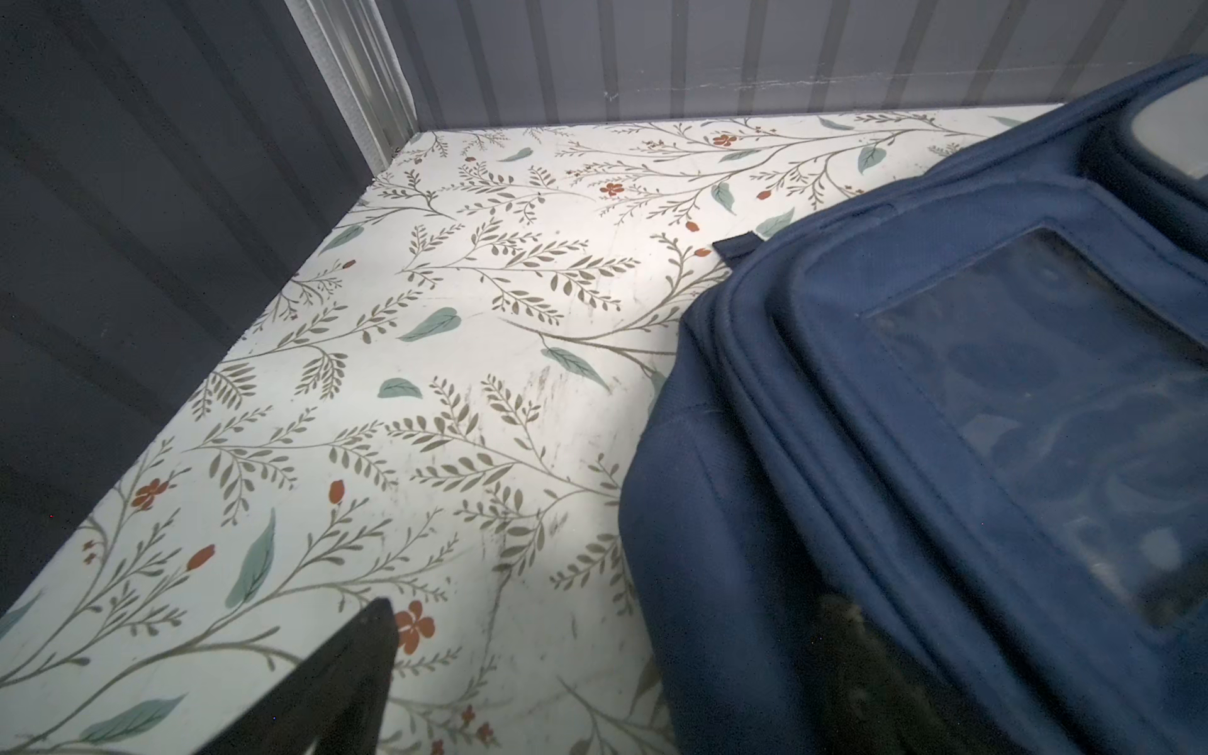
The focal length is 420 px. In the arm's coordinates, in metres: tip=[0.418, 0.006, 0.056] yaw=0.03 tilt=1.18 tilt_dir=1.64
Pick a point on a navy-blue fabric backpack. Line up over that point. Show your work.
Navy-blue fabric backpack: pixel (925, 438)
Going straight down, the gripper lands at: (615, 657)
Gap right in the picture ≈ 0.077 m
Gap up in the picture ≈ 0.030 m
Picture right, in the arm's axes = (cos(yaw), sin(yaw)) = (cos(0.03), sin(0.03)) = (1.000, 0.030)
Picture up, in the arm's axes = (-sin(yaw), cos(yaw)) = (-0.030, 1.000)
Move = gap right × picture right + gap up × picture up = 0.077 × (1.000, 0.030) + 0.030 × (-0.030, 1.000) = (0.076, 0.032) m
New position = tip + move = (0.418, 0.006) + (0.076, 0.032) = (0.494, 0.038) m
Length of the move = √(0.076² + 0.032²) = 0.082 m
Lined up before moving (within 0.02 m)? 0.082 ≥ 0.02, so no
